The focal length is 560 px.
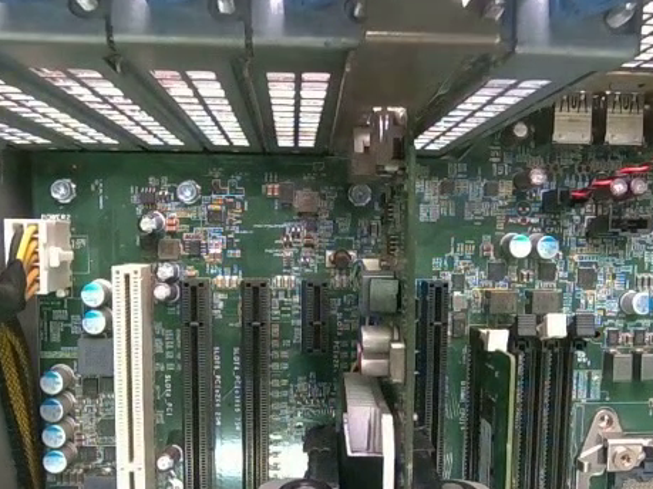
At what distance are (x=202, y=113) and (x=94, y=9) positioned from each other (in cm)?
5.1

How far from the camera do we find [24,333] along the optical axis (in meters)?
0.178

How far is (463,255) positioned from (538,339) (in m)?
0.038

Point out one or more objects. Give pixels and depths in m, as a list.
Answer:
- memory stick [497,411]: 0.179 m
- gpu [373,417]: 0.127 m

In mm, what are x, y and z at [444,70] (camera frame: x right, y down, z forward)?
(21, -31, 101)

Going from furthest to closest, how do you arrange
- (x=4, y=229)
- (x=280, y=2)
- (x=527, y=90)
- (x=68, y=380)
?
(x=68, y=380) > (x=4, y=229) > (x=527, y=90) > (x=280, y=2)

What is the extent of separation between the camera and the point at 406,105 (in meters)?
0.127

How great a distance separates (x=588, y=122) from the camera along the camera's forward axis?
18.4cm

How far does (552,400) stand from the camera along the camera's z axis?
19.7cm

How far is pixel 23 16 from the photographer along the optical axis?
3.32 inches

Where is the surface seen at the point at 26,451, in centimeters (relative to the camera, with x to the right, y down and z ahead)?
(-10.0, 6.9, 18.1)

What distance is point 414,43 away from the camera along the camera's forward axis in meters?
0.090

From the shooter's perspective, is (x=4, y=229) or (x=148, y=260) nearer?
(x=4, y=229)

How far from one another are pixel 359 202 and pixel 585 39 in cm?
11.1

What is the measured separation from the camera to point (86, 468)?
0.188 m

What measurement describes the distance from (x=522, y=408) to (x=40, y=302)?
0.566 ft

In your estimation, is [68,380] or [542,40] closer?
[542,40]

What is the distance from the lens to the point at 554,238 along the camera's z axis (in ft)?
0.640
